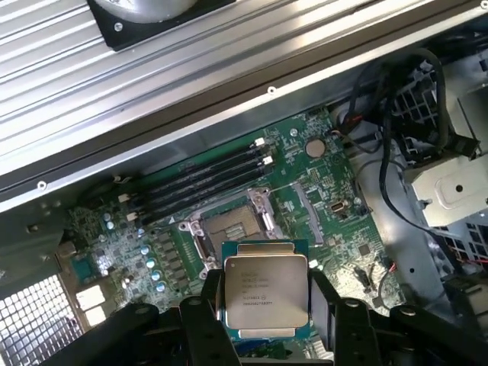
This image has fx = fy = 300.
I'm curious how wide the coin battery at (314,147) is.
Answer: 2 cm
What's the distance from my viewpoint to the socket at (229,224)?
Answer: 32 cm
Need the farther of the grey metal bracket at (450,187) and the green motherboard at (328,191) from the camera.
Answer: The green motherboard
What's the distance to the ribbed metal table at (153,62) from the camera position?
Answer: 34 cm
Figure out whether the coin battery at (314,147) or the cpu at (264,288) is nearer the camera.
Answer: The cpu
